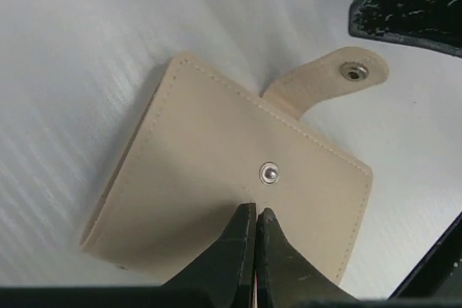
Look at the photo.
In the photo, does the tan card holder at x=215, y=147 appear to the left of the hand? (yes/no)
Yes.
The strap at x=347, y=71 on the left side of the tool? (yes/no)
No.
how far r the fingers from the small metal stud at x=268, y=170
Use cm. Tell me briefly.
Distance is 2.0 centimetres.
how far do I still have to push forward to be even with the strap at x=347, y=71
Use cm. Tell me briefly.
That'd be 4.3 centimetres.
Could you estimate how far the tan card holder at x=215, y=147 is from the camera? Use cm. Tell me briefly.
Depth: 14.5 centimetres.
